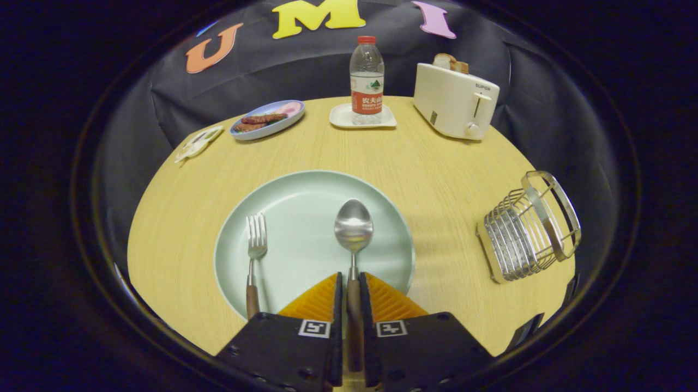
- Judging by depth only, is the plate located at (305,190) nearer to the viewer than point (316,262)?
- no
- How far off is the fork located at (255,245) from whoever took this picture (inches)? Reply in plain English.
- 6.5 inches.
- I'd like the distance from the camera to point (370,71). Answer in inches. Reply in plain English.
- 8.3 inches.
- Am I right that point (394,116) is closer to the camera than point (223,238), or not?
- no
- How far back from the lens is point (317,281) (inches)? Reply in plain English.
- The camera is 5.7 inches from point (317,281).
- Point (407,106) farther than point (371,321) by (inches)? Reply in plain English.
- Close to 13.2 inches.
- How long would a straight line from point (317,281) to point (316,262) be (inches)? Reply in plain English.
- approx 0.9 inches
